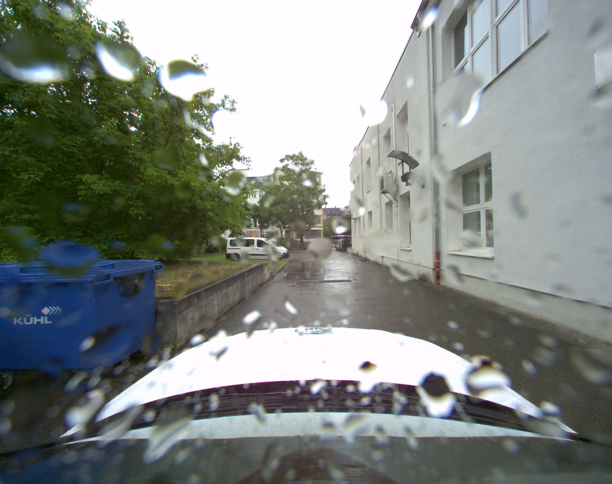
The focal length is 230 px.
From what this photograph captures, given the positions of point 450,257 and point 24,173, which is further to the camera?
point 450,257

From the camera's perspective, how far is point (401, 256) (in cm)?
998

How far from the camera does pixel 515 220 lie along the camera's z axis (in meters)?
4.43

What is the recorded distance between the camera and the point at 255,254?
17360 millimetres

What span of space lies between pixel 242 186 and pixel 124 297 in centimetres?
572

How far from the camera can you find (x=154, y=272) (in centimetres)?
307

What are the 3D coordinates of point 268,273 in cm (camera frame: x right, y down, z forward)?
(-169, 132, 927)

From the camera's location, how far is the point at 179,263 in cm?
914

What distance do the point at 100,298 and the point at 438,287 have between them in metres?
7.56

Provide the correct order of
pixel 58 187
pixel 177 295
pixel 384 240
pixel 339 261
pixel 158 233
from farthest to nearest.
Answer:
pixel 339 261 → pixel 384 240 → pixel 158 233 → pixel 58 187 → pixel 177 295

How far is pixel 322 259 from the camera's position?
17747 millimetres

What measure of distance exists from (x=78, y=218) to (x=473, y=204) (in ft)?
34.9

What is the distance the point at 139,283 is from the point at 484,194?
727 centimetres

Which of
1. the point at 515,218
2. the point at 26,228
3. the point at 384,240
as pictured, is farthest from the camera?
the point at 384,240

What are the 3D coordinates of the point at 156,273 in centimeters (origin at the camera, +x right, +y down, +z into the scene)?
(-208, 44, 310)

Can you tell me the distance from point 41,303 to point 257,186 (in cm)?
634

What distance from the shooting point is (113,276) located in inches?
96.0

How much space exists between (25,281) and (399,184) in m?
10.6

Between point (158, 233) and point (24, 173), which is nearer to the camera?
point (24, 173)

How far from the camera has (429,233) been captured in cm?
745

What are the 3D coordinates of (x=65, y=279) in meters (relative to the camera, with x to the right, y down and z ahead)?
(-2.39, 0.37, 2.23)

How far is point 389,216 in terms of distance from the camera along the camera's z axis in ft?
39.7

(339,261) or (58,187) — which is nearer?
(58,187)
